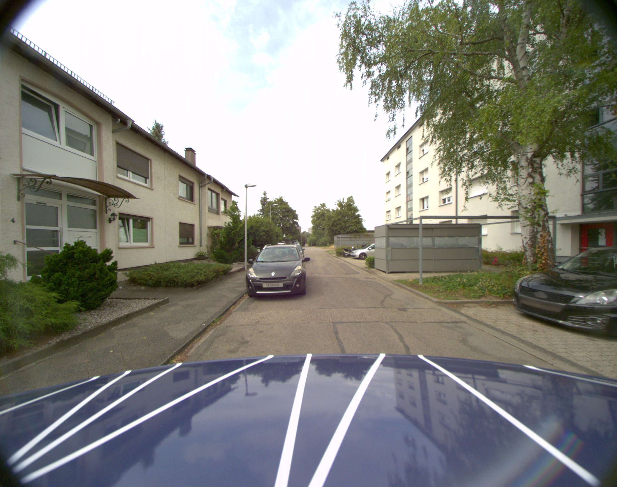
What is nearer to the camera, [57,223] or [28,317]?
[28,317]

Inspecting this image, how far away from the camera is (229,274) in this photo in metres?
8.91

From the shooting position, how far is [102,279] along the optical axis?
13.8ft

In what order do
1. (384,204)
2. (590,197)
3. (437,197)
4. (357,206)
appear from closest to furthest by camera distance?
1. (590,197)
2. (437,197)
3. (357,206)
4. (384,204)

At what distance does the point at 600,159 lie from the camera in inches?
273

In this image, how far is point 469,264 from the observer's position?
997cm

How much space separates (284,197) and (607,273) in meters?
45.4

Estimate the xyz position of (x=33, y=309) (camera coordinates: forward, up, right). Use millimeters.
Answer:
(2889, -845, -3683)

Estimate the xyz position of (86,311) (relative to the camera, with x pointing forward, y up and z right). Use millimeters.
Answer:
(3874, -1173, -3995)

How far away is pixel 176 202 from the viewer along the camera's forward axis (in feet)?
40.1

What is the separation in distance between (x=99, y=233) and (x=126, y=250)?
2.26 m

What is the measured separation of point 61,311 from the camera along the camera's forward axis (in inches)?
134

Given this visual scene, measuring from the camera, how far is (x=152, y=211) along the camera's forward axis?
10323 mm

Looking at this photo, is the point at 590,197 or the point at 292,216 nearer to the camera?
the point at 590,197

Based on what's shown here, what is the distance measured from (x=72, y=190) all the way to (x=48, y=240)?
1.50 metres

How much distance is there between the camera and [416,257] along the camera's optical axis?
10038mm

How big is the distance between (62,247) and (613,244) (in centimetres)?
1935

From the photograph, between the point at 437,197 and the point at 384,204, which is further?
the point at 384,204

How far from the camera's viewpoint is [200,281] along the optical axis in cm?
649

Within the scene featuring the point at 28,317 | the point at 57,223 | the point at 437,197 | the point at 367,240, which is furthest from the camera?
the point at 367,240

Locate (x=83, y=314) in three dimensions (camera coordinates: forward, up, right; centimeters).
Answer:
(369, -116, -385)

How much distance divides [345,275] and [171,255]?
9.40 m

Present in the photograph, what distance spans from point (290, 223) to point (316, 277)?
120ft
